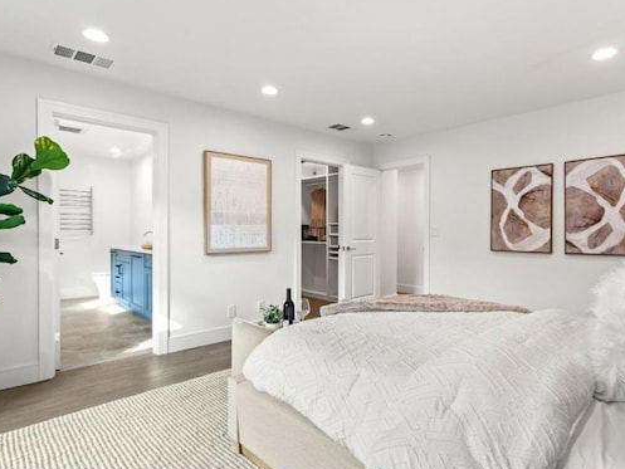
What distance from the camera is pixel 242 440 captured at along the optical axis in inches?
77.0

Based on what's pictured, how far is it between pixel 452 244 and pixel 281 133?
2555 millimetres

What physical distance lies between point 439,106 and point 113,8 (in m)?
3.04

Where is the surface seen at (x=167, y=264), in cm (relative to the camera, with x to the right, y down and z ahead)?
(-141, 29, 378)

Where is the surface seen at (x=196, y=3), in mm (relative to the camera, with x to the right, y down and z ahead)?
(-677, -1363, 2246)

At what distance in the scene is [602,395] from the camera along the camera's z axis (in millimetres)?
1243

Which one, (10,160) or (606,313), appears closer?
(606,313)

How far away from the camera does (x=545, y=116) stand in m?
3.99

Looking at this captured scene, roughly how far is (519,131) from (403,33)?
241 centimetres

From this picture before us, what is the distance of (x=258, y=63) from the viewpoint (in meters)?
3.04

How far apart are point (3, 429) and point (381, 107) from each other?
4.01m

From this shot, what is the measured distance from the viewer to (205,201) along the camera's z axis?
402 centimetres

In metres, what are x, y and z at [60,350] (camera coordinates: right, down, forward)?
(-2.48, 1.14, 3.86)

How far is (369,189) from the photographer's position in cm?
557

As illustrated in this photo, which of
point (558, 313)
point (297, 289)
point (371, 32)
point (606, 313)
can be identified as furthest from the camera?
point (297, 289)

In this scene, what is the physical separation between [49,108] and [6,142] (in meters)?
0.41

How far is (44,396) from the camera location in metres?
2.84

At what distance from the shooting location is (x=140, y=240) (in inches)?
283

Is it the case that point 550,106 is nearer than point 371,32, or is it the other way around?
point 371,32

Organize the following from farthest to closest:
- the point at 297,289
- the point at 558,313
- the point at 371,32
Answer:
the point at 297,289
the point at 371,32
the point at 558,313

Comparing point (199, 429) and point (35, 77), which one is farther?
point (35, 77)

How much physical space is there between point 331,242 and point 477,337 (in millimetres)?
5005

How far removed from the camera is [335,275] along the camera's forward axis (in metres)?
6.62
